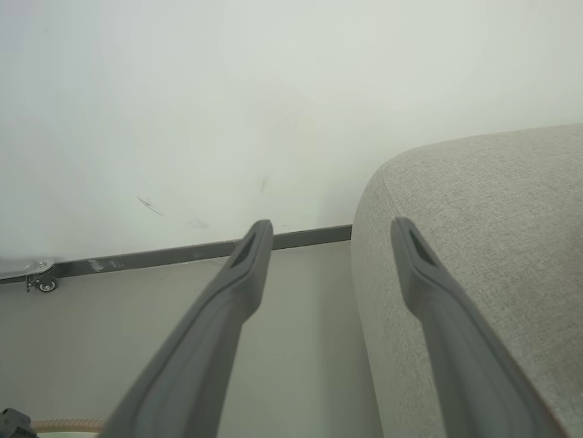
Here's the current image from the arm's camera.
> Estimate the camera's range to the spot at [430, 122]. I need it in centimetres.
61.6 cm
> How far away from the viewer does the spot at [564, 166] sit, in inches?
10.2 in
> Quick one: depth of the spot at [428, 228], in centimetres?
26.2 cm
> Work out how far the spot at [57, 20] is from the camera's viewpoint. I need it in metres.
0.548 m
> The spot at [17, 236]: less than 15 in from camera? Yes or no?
no
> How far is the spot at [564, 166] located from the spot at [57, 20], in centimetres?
75.7 cm
